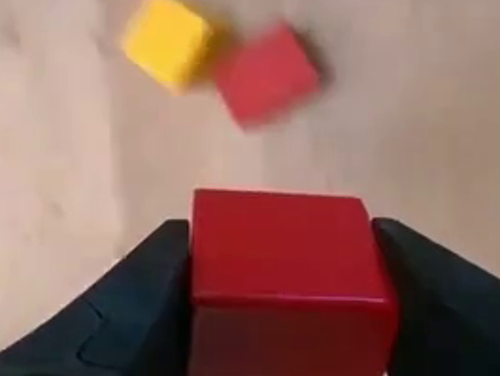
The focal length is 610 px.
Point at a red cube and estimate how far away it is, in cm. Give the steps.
Location: (285, 307)
Endpoints: (192, 308), (396, 318)
Apparent size = sqrt((396 - 192)^2 + (318 - 308)^2) = 204 px
Physical size ≈ 2.9 cm
Depth = focal length * physical size / apparent size = 610 * 2.9 / 204 = 8.7 cm
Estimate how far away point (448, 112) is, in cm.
24.1
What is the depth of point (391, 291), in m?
0.09
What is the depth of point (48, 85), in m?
0.30
